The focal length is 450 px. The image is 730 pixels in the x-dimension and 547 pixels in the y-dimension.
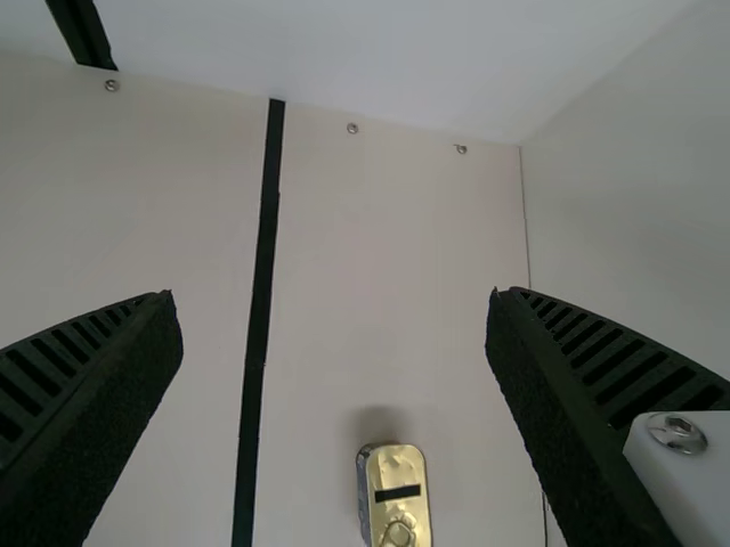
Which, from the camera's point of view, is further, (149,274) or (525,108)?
(525,108)

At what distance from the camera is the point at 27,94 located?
0.433 m

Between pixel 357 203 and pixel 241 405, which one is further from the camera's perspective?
pixel 357 203

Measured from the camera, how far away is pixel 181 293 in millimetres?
426

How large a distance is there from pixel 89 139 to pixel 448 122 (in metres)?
0.390

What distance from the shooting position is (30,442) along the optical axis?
6.5 centimetres

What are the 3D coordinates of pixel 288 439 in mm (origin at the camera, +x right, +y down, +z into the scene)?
(-73, 156, 420)

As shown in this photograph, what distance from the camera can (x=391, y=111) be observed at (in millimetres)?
523

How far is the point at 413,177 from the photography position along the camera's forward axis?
52.9 cm

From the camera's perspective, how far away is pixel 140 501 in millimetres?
375

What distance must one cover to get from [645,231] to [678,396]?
0.382 meters

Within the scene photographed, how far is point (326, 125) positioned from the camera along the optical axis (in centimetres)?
51.4

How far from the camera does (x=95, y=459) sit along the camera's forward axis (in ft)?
0.249

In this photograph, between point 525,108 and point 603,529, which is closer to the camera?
point 603,529

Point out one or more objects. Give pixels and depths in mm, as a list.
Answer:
- tin (397, 496): 391 mm

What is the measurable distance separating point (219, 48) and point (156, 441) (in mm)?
370

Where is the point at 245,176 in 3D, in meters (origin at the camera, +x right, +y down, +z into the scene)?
(-0.127, -0.102, 0.473)

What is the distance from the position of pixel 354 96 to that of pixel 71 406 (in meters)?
0.478
